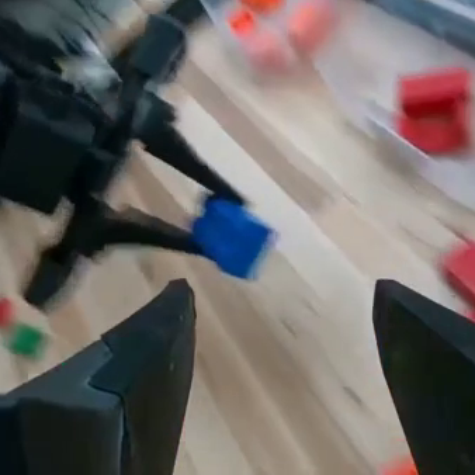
How much more forward travel do the fingers need to be level with the held brick at (233, 236)? Tell me briefly.
Around 5.2 inches to go.

Left or right of the claw is the held brick at (233, 236)? Answer in a sentence.
Pretty sure it's left.

